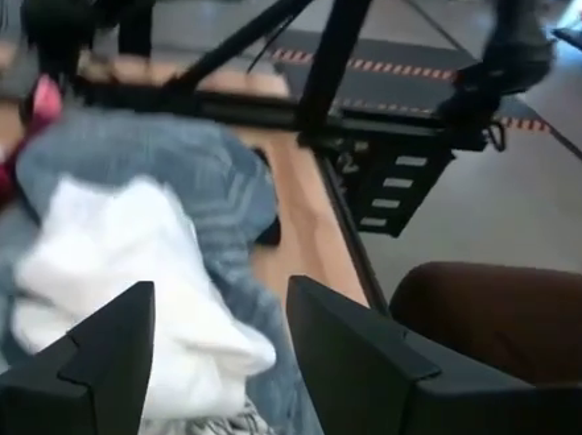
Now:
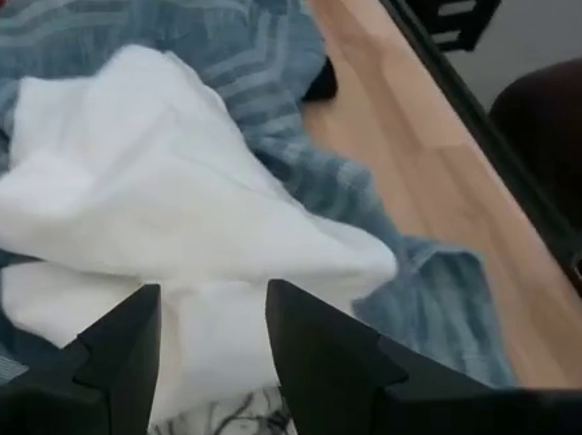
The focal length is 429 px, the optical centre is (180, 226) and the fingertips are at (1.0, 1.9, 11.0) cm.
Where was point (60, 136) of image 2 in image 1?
[84, 223]
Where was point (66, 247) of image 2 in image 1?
[74, 298]
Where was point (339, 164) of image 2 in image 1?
[261, 290]
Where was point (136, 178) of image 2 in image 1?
[130, 264]
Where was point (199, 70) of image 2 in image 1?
[185, 204]
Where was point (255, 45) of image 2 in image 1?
[227, 196]
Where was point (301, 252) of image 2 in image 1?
[218, 335]
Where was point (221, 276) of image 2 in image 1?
[170, 338]
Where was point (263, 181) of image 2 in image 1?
[206, 288]
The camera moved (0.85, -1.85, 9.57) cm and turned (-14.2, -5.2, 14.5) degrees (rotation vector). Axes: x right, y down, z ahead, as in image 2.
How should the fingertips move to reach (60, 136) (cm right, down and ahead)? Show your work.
In image 1: (84, 223)
Lens distortion: small
Corrected for the turn = (84, 223) rotated by (14.2, 5.2, -14.5) degrees = (111, 136)
Parallax in x = 111 - 60 = 51 px
Pixels from centre = 111 - 180 = -69 px
Depth = (focal length * move right - pixels from centre * move ahead) / parallax = (429 * 0.85 - (-69) * 9.57) / 51 = (364.65 - (-660.33)) / 51 = 1024.98 / 51 = 20.1 cm
Right of the camera = (x - centre x) * depth / focal length = (60 - 180) * 20.1 / 429 = -5.6 cm
Down from the camera = (y - centre y) * depth / focal length = (136 - 226) * 20.1 / 429 = -4.2 cm
Offset = (right, down, depth) - fingertips = (-5.6, -4.2, 20.1) - (1.0, 1.9, 11.0) = (-6.6, -6.1, 9.1) cm
Would closing now pinch that exact spot? no
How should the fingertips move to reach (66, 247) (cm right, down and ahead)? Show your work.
In image 1: (74, 298)
Lens distortion: small
Corrected for the turn = (74, 298) rotated by (14.2, 5.2, -14.5) degrees = (123, 210)
Parallax in x = 123 - 66 = 57 px
Pixels from centre = 123 - 180 = -57 px
Depth = (focal length * move right - pixels from centre * move ahead) / parallax = (429 * 0.85 - (-57) * 9.57) / 57 = (364.65 - (-545.49)) / 57 = 910.14 / 57 = 16.0 cm
Right of the camera = (x - centre x) * depth / focal length = (66 - 180) * 16.0 / 429 = -4.3 cm
Down from the camera = (y - centre y) * depth / focal length = (247 - 226) * 16.0 / 429 = 0.8 cm
Offset = (right, down, depth) - fingertips = (-4.3, 0.8, 16.0) - (1.0, 1.9, 11.0) = (-5.3, -1.1, 5.0) cm
Would closing now pinch that exact spot? no
